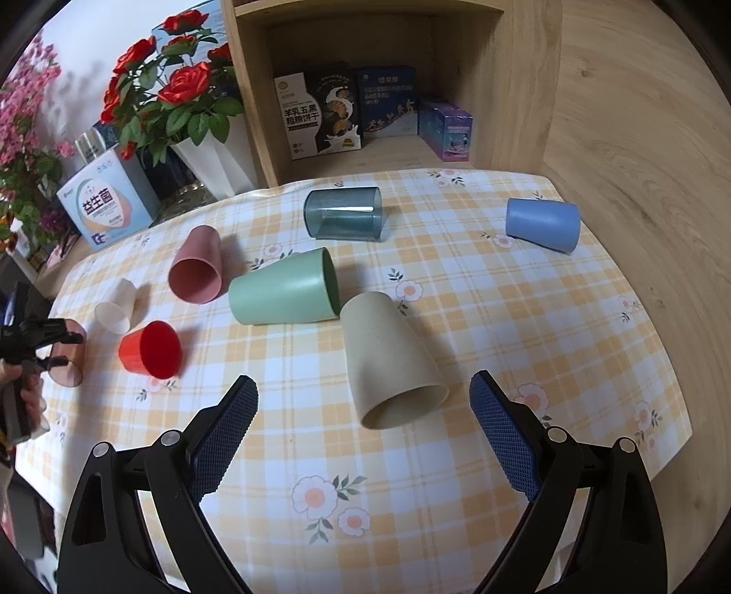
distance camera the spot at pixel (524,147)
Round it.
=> 17 inches
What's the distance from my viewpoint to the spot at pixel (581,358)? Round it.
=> 9 inches
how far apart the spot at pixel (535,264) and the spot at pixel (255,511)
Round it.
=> 17 inches
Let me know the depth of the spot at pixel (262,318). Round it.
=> 11 inches
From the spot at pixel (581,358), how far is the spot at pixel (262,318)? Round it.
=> 14 inches
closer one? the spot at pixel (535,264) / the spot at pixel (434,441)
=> The spot at pixel (434,441)
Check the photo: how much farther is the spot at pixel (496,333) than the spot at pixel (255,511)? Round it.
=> 3 inches
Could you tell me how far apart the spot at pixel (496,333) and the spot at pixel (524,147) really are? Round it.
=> 16 inches
